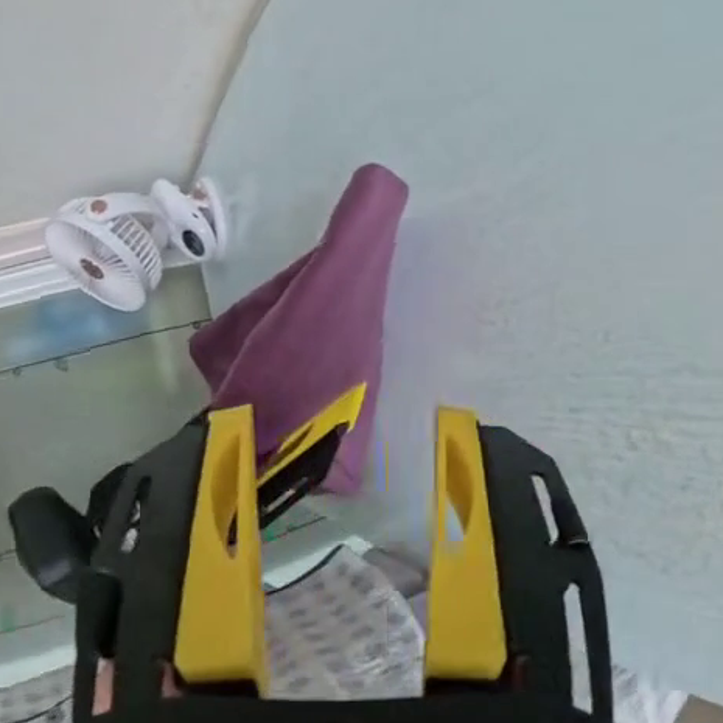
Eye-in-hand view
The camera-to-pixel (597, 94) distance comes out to 16.1 centimetres.
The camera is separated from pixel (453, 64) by 22.3 centimetres.
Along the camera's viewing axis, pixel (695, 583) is 16.4 centimetres out.
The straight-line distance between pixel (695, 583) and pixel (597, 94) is 23.9 centimetres.
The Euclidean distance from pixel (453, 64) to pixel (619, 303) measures 16.6 centimetres.
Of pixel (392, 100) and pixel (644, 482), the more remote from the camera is pixel (392, 100).
